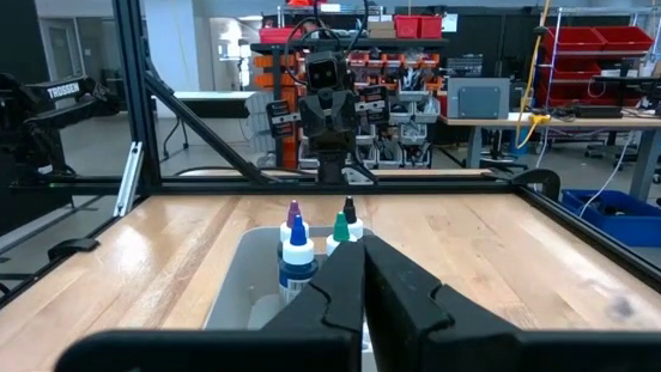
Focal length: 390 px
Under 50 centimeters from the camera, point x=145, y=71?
No.
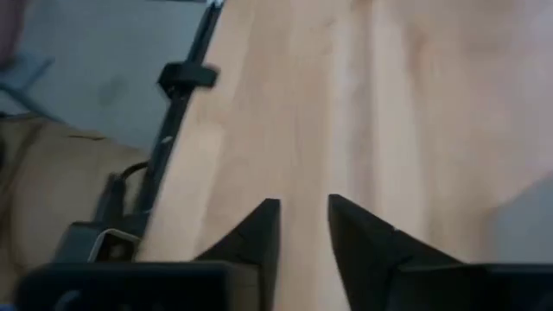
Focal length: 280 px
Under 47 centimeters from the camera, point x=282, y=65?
Yes.
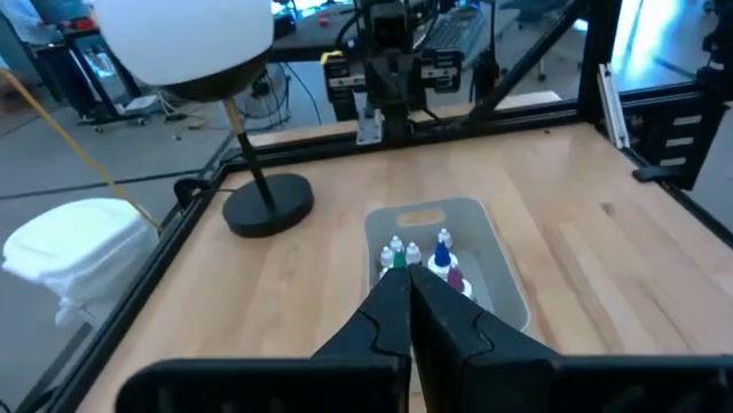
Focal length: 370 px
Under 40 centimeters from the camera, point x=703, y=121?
No.
